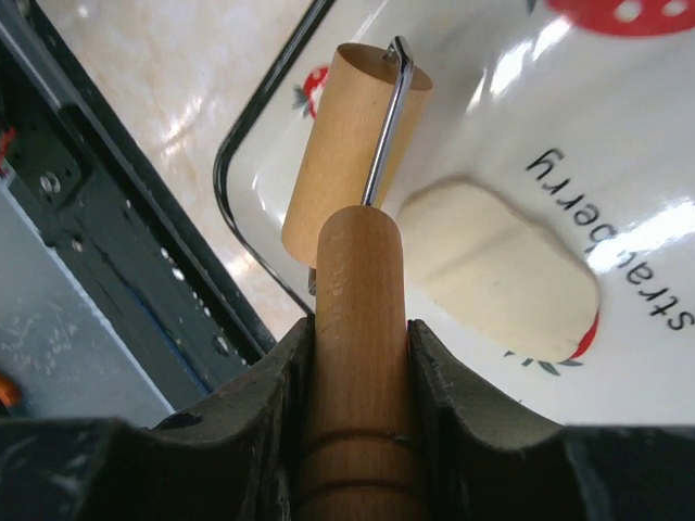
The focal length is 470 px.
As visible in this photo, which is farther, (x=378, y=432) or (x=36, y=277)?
(x=36, y=277)

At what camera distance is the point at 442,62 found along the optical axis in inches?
8.53

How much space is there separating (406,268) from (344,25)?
0.430ft

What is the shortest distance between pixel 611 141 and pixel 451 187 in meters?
0.08

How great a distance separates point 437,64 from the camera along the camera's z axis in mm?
218

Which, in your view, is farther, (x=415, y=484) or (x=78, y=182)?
(x=78, y=182)

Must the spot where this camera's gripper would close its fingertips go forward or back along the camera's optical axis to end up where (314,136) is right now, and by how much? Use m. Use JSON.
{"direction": "forward", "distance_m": 0.039}

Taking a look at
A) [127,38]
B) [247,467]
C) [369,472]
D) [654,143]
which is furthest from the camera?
[127,38]

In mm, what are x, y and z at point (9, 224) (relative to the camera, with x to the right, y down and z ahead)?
(-303, -33, 439)

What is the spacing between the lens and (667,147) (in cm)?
18.7

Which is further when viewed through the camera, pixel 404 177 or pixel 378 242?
pixel 404 177

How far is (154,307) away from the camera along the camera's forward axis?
395 mm

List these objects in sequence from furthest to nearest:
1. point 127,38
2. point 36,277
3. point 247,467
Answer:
point 36,277
point 127,38
point 247,467

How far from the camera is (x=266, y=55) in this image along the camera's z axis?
26.2cm

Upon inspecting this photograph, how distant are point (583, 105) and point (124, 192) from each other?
0.32m

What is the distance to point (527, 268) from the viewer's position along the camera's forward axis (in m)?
0.23

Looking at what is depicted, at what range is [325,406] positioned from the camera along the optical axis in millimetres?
106

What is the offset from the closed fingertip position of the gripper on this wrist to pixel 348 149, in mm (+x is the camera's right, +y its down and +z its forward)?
(-6, -64, 29)

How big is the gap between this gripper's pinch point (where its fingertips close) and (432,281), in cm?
12.4

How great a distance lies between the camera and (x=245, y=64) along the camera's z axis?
0.27 m

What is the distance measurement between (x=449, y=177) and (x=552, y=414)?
15.0cm

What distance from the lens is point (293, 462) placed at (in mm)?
103

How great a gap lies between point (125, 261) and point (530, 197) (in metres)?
0.32

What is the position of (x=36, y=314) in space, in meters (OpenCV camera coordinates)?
(-0.307, 0.053, 0.482)

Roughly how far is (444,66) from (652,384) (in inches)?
7.53

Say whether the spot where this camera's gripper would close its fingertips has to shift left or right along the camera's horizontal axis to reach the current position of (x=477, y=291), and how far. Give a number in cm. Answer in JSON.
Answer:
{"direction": "right", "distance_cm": 6.5}

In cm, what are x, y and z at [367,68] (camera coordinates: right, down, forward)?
(0.7, -6.8, 16.6)
